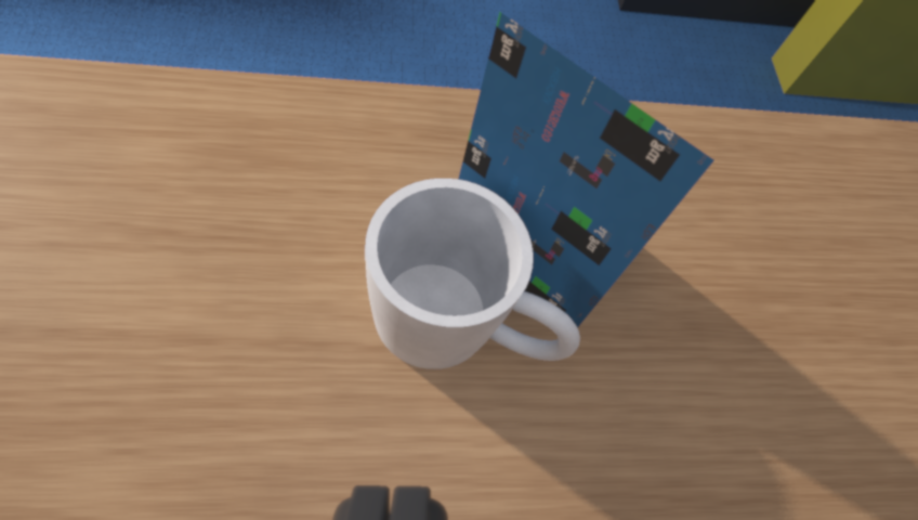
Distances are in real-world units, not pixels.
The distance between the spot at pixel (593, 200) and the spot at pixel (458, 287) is 110 mm.
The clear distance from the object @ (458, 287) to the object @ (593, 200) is 7 mm.
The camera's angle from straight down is 29 degrees.
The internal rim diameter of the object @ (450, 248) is 66 mm.
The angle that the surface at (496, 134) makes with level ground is 90 degrees.
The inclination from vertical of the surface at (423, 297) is 90 degrees.
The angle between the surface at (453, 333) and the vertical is 2 degrees.
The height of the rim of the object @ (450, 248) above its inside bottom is 70 mm.
